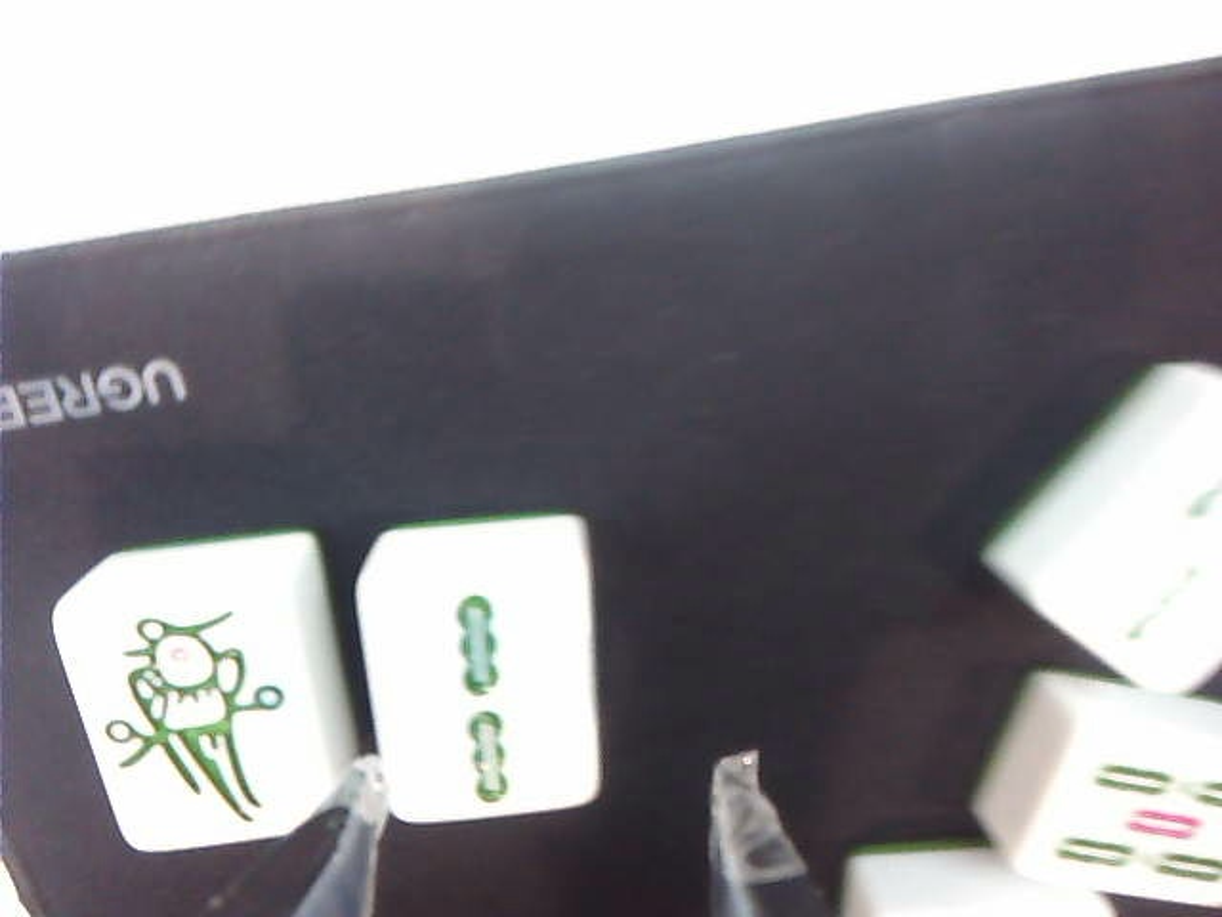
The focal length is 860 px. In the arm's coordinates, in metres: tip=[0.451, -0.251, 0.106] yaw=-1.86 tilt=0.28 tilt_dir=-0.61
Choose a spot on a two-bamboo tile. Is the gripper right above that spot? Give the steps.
Two-bamboo tile: at (480, 660)
Where the gripper would land: (544, 655)
Offset right in the picture ≈ -0.010 m
Offset up in the picture ≈ -0.001 m
Picture right, in the arm's axes = (cos(yaw), sin(yaw)) = (cos(-1.86), sin(-1.86)) = (-0.285, -0.958)
Picture up, in the arm's axes = (-sin(yaw), cos(yaw)) = (0.958, -0.285)
Move = offset right * picture right + offset up * picture up = -0.010 * (-0.285, -0.958) + (-0.001) * (0.958, -0.285) = (0.002, 0.010) m
Goal = tip + move = (0.451, -0.251) + (0.002, 0.010) = (0.453, -0.241) m
Distance to move = sqrt(0.002^2 + 0.010^2) = 0.010 m
Lined up (within 0.02 m)? 0.010 < 0.02, so yes
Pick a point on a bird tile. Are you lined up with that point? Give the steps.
Bird tile: at (201, 677)
Where the gripper would land: (544, 655)
Offset right in the picture ≈ -0.049 m
Offset up in the picture ≈ -0.003 m
Picture right, in the arm's axes = (cos(yaw), sin(yaw)) = (cos(-1.86), sin(-1.86)) = (-0.285, -0.958)
Picture up, in the arm's axes = (-sin(yaw), cos(yaw)) = (0.958, -0.285)
Move = offset right * picture right + offset up * picture up = -0.049 * (-0.285, -0.958) + (-0.003) * (0.958, -0.285) = (0.011, 0.048) m
Goal = tip + move = (0.451, -0.251) + (0.011, 0.048) = (0.462, -0.203) m
Distance to move = sqrt(0.011^2 + 0.048^2) = 0.049 m
Lined up (within 0.02 m)? 0.049 >= 0.02, so no
